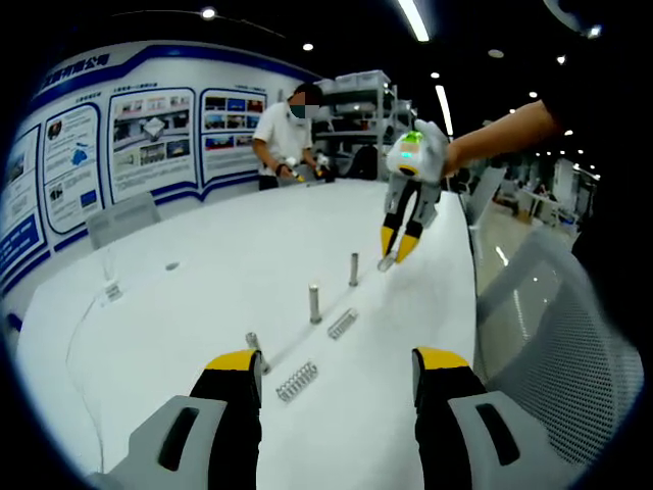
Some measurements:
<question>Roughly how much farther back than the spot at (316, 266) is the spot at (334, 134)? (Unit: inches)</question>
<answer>69.7 inches.</answer>
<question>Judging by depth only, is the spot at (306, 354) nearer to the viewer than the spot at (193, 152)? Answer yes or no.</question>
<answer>Yes.</answer>
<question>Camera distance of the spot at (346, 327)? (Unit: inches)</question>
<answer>10.9 inches.</answer>
